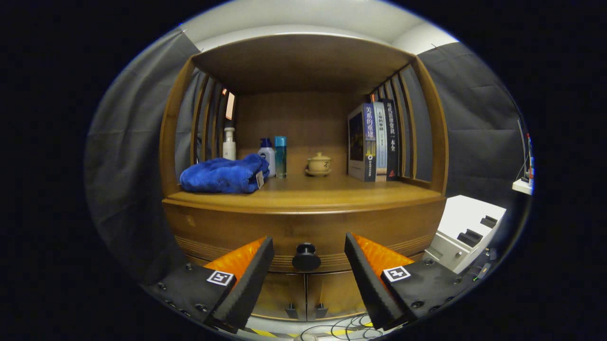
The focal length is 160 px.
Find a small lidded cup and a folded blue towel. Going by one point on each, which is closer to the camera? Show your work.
Small lidded cup: at (319, 165), depth ~ 48.7 cm
Folded blue towel: at (222, 175), depth ~ 25.3 cm
Comparison: 25.3 < 48.7
Answer: folded blue towel
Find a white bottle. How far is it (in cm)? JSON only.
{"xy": [230, 144], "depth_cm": 45.6}
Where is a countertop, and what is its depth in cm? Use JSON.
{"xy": [327, 192], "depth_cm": 30.0}
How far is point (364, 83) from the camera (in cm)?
43.5
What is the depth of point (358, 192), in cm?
29.2
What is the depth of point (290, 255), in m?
0.23
